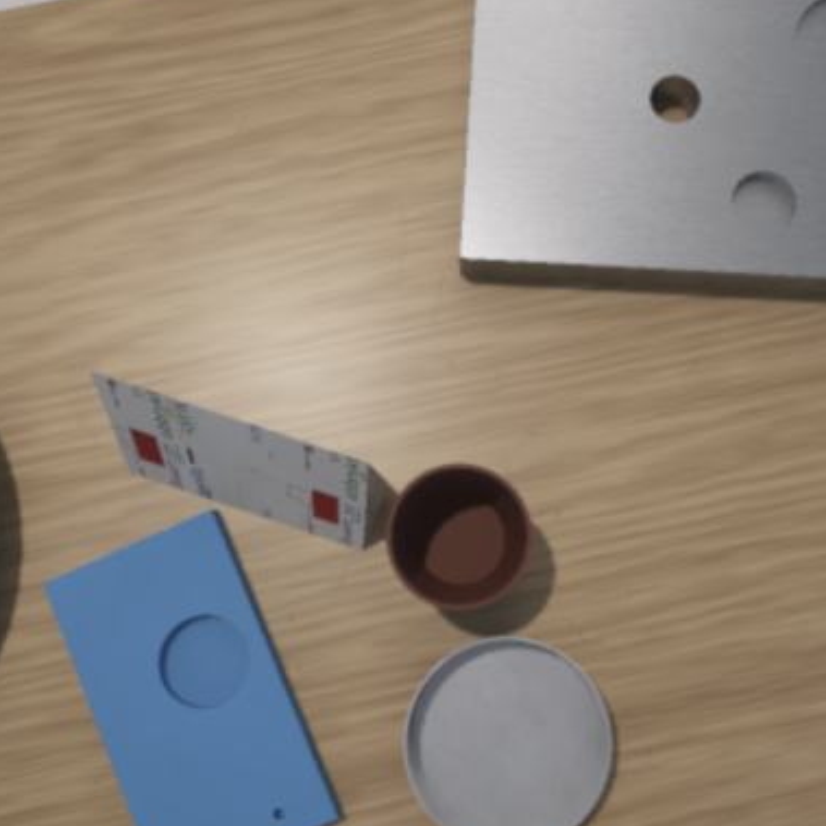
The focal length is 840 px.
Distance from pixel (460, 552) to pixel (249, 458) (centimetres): 8.5
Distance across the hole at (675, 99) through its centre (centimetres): 2.0
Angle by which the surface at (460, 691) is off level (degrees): 0
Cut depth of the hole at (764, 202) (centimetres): 0.6
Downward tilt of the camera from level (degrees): 79
